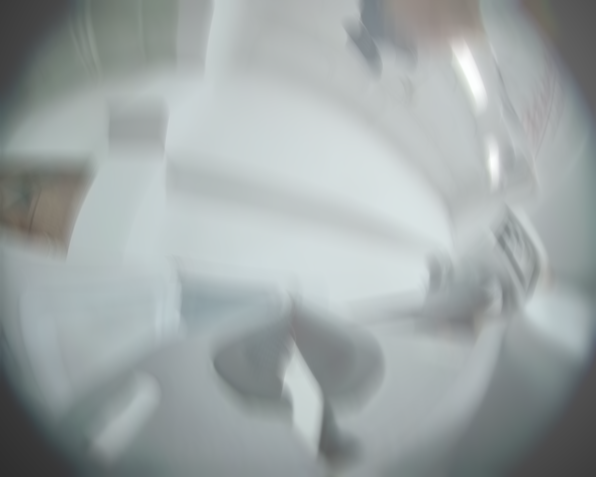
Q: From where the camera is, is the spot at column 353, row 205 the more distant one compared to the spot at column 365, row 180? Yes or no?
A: no
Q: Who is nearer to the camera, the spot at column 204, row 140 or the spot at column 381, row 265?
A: the spot at column 204, row 140
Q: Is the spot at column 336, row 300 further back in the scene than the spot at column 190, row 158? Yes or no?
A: yes
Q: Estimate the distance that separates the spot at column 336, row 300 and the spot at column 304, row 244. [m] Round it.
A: approx. 0.44m
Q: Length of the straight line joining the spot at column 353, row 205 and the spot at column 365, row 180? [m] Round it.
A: approx. 0.35m
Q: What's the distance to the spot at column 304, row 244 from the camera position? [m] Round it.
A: approx. 0.86m
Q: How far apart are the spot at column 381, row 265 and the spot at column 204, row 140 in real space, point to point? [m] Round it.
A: approx. 1.57m
